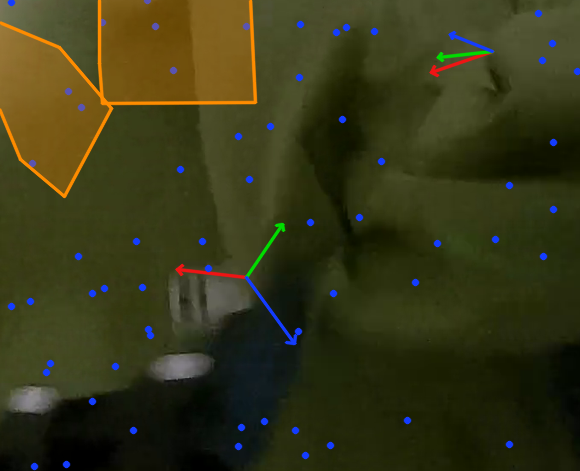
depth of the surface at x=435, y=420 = 188 mm
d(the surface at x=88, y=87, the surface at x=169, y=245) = 96 mm
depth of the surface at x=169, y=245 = 221 mm
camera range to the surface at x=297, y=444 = 187 mm
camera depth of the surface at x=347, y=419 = 190 mm
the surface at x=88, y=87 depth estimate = 247 mm
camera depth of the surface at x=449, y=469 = 181 mm
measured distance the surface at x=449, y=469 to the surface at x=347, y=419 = 43 mm
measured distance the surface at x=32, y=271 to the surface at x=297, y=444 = 130 mm
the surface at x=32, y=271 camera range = 211 mm
